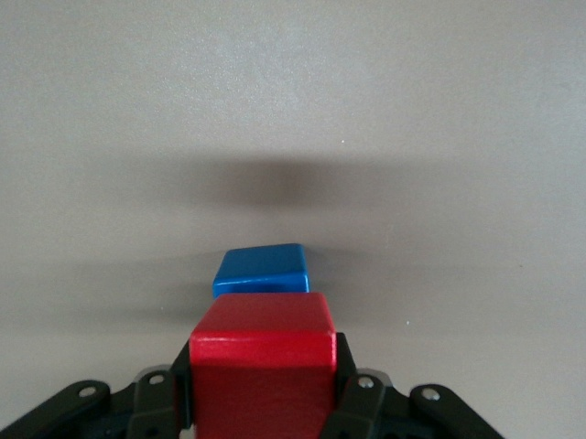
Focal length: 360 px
the blue cube @ (264, 271) depth (from camera)	190 mm
the red block @ (264, 360) depth (from camera)	125 mm
pixel (356, 343) depth (from camera)	249 mm
pixel (332, 127) depth (from camera)	210 mm
pixel (510, 198) depth (from camera)	227 mm
pixel (24, 369) depth (from camera)	243 mm
